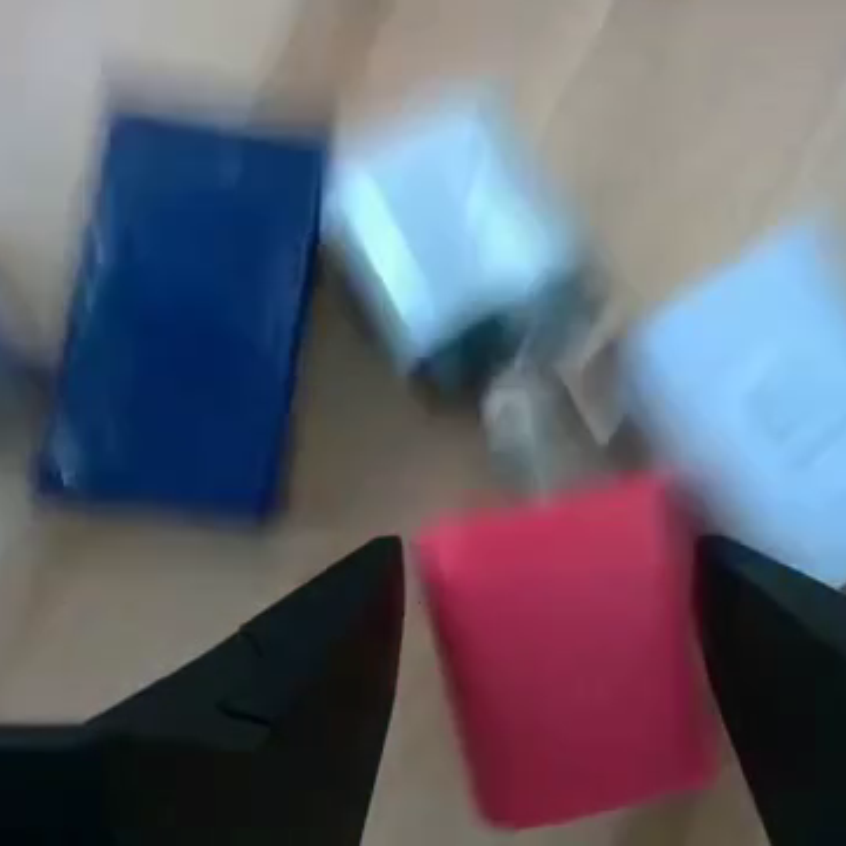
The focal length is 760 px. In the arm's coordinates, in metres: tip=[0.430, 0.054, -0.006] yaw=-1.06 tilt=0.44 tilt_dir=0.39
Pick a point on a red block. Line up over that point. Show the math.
Red block: pixel (574, 635)
Where the gripper would land: (554, 562)
Error right in the picture ≈ 0.000 m
Error up in the picture ≈ -0.007 m
Picture right, in the arm's axes = (cos(yaw), sin(yaw)) = (cos(-1.06), sin(-1.06)) = (0.489, -0.872)
Picture up, in the arm's axes = (-sin(yaw), cos(yaw)) = (0.872, 0.489)
Move = error right × picture right + error up × picture up = 0.000 × (0.489, -0.872) + (-0.007) × (0.872, 0.489) = (-0.006, -0.003) m
Target = tip + move = (0.430, 0.054) + (-0.006, -0.003) = (0.424, 0.051) m
Distance to move = √((-0.006)² + (-0.003)²) = 0.007 m
Already lined up (within 0.02 m)? 0.007 < 0.02, so yes
